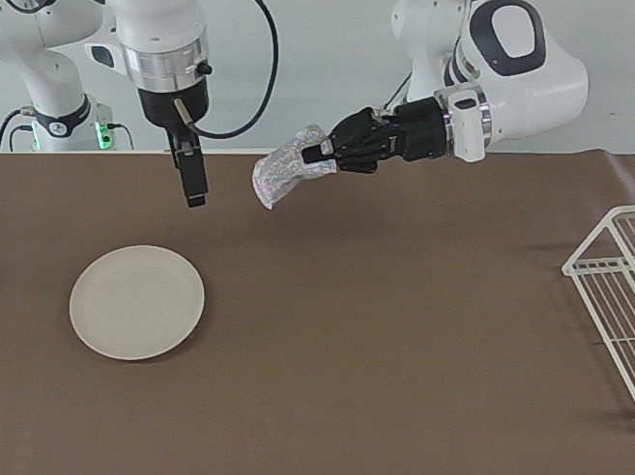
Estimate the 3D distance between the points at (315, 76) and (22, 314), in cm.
123.3
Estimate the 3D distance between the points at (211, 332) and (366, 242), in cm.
34.5
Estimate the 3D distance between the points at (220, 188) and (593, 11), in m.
1.306
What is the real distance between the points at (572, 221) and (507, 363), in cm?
36.7
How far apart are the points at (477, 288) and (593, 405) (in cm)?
25.6
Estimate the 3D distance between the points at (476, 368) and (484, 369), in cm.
1.3
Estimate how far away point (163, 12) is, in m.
0.539
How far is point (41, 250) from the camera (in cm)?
108.7
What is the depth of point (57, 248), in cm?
109.1
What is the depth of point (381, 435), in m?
0.900
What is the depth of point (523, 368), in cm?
96.4
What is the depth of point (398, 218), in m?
1.151
